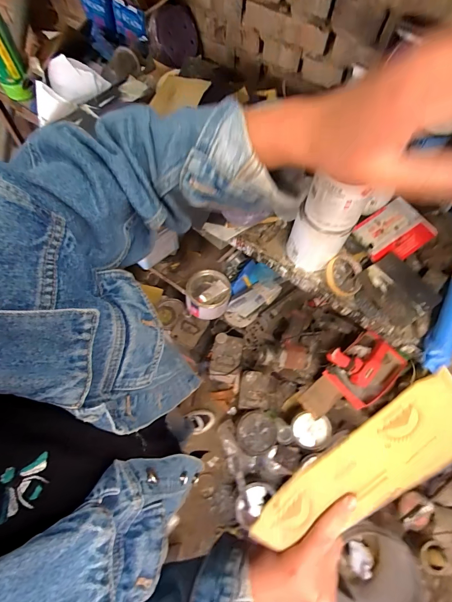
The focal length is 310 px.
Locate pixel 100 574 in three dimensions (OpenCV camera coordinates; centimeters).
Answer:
(-8.3, 18.1, 20.2)

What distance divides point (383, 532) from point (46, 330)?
123.8 cm

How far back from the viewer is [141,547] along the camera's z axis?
26.5 cm

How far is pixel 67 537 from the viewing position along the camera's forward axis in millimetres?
189

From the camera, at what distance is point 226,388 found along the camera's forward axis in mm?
1474

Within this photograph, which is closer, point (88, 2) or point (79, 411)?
point (79, 411)

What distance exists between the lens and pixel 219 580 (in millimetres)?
331

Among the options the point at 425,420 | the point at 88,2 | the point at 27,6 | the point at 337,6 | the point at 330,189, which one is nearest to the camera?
the point at 425,420

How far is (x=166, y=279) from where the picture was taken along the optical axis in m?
1.165

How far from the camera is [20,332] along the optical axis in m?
0.215

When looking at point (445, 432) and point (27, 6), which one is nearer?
point (445, 432)

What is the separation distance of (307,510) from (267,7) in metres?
1.071

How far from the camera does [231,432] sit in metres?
1.336

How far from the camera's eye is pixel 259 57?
0.913 meters

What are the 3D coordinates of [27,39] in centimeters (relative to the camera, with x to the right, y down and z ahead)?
(-82.4, -108.3, 129.6)

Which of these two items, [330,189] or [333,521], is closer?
[333,521]

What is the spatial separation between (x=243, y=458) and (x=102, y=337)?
1.205 meters

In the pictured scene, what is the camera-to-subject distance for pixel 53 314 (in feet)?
0.740

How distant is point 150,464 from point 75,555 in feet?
0.427

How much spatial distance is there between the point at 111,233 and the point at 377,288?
1.767 feet

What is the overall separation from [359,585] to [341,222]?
1355 millimetres

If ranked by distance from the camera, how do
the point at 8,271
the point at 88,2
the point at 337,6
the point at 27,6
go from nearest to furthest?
the point at 8,271 → the point at 337,6 → the point at 88,2 → the point at 27,6

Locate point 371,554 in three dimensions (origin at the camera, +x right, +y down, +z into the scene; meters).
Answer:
(0.565, 0.984, 1.192)
